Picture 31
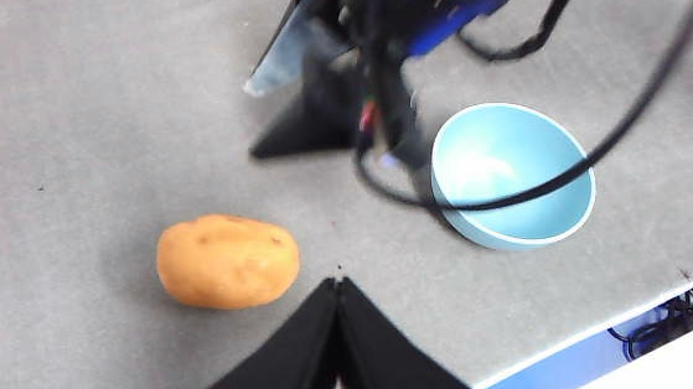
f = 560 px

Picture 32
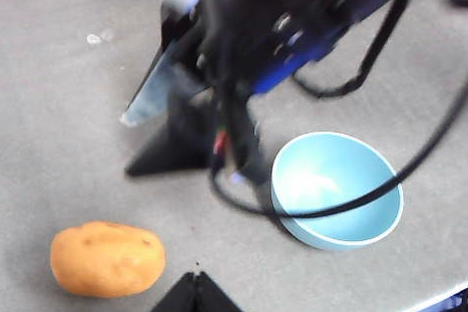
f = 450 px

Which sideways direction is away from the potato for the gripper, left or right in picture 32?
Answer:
right
